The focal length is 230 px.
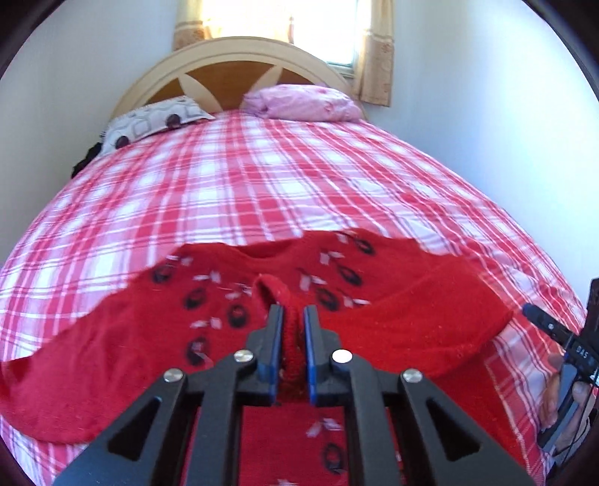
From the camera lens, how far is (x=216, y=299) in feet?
0.73

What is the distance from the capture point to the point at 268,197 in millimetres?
390

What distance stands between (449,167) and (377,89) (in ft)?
2.56

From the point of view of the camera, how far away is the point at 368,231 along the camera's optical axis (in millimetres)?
294

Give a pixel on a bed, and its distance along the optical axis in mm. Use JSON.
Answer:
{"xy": [261, 179], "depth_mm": 446}

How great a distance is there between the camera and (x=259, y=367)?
0.07 meters

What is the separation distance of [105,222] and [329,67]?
1.56m

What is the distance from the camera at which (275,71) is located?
1105mm

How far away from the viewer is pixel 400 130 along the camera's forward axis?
157.4 centimetres

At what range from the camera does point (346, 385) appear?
0.07 meters

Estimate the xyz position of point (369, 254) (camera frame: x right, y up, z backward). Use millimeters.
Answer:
(96, 1, -276)

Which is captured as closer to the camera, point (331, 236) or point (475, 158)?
point (331, 236)

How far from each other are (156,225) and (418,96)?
210.7 centimetres

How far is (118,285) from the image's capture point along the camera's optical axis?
225mm

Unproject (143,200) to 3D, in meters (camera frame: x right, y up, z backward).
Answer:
(-0.298, 0.110, -0.380)

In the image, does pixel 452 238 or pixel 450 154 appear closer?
pixel 452 238

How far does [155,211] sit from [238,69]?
1.29 meters

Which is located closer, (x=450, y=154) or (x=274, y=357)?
(x=274, y=357)
